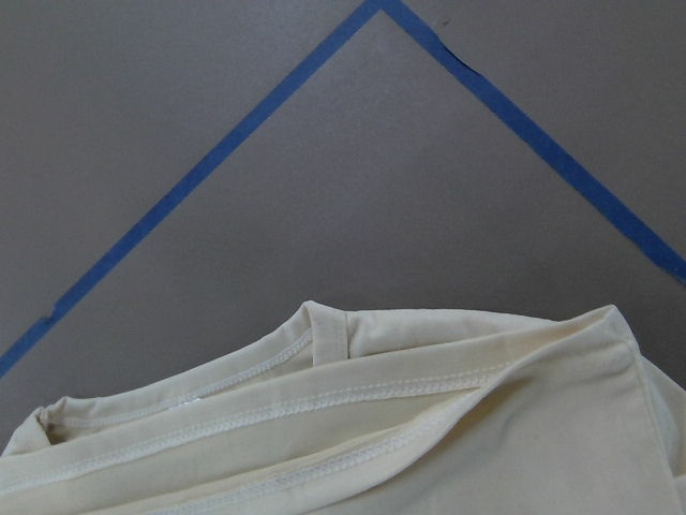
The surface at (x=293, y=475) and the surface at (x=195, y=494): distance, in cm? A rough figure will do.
5
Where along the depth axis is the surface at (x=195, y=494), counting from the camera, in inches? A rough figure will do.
10
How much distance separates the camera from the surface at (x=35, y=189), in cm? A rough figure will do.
30
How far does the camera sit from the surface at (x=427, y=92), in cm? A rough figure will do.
25
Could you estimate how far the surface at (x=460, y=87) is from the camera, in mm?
251
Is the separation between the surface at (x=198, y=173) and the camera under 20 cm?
No
